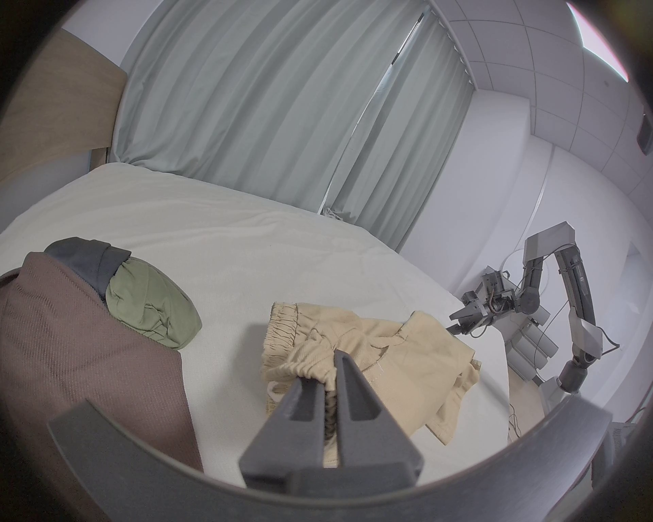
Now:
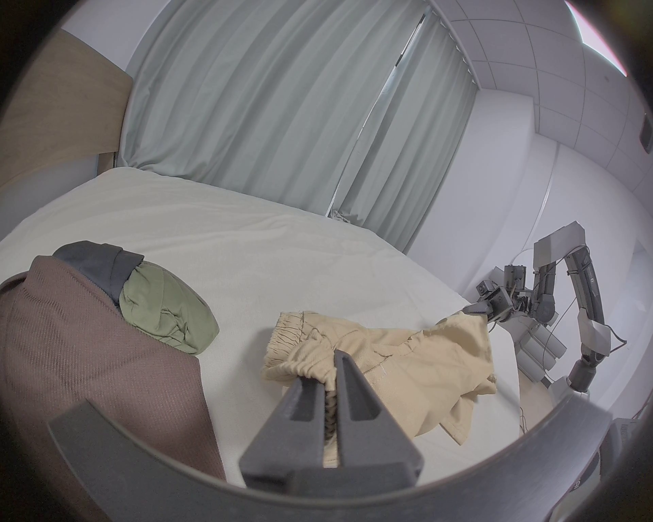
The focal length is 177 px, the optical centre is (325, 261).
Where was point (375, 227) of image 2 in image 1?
[368, 225]
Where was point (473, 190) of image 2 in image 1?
[467, 190]
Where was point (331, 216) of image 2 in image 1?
[323, 213]
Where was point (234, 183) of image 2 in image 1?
[226, 179]
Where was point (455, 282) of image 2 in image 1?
[446, 281]
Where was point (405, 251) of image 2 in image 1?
[397, 249]
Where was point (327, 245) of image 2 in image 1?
[317, 242]
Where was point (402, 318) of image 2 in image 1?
[389, 315]
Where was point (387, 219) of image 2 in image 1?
[380, 217]
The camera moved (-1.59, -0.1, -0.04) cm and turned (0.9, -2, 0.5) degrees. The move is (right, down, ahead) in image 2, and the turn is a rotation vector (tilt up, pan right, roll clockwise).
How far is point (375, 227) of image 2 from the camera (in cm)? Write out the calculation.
In image 1: (368, 225)
Lens distortion: small
Without the rotation = (368, 225) rotated by (-0.9, 2, -0.5) degrees = (374, 227)
Disparity in x = 374 - 375 = -1 px, too small to triangulate
Depth by eye ≈ 176.1 cm
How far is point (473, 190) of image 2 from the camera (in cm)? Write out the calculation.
In image 1: (467, 190)
Lens distortion: too large to triangulate
Depth by eye ≈ 163.7 cm
